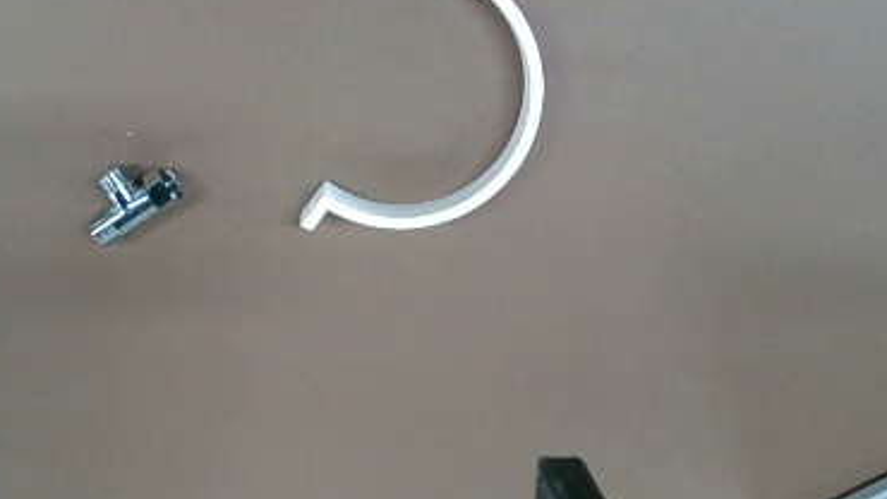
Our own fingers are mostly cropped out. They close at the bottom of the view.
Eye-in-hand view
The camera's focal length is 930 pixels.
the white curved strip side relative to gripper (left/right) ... Right.
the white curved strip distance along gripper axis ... 37.6cm.
